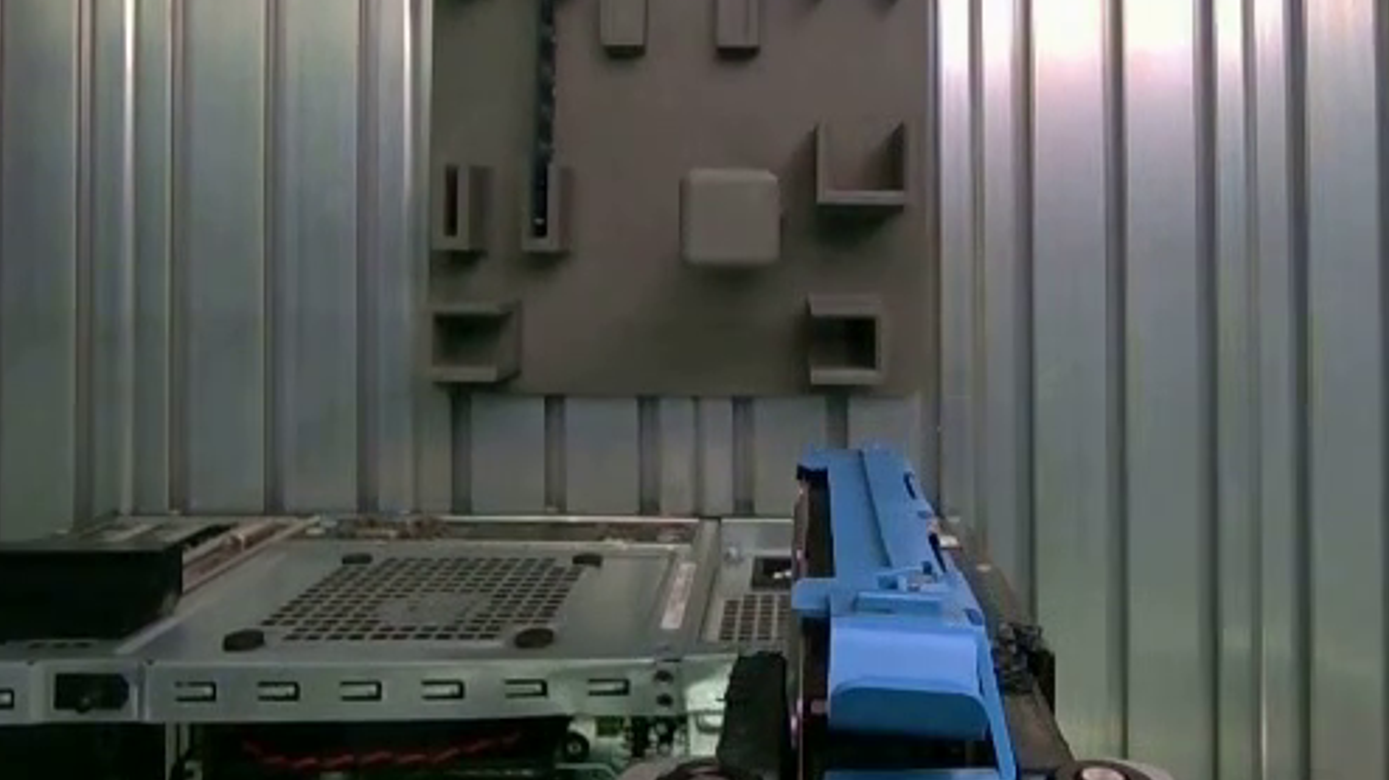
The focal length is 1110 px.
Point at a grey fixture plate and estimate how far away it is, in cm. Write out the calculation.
Location: (663, 88)
Edge pixels: (430, 134), (930, 134)
Span in the image = 930 - 430 = 500 px
Actual span ~ 20.7 cm
Depth = focal length * actual span / span in the image = 1110 * 20.7 / 500 = 46.0 cm
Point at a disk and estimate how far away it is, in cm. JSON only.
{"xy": [885, 601], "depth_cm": 13.6}
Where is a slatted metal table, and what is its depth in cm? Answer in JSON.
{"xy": [1264, 253], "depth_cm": 47.4}
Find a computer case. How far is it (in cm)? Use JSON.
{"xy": [422, 601], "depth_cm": 34.4}
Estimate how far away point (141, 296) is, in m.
0.462
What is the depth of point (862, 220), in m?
0.461
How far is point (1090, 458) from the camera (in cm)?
47.1
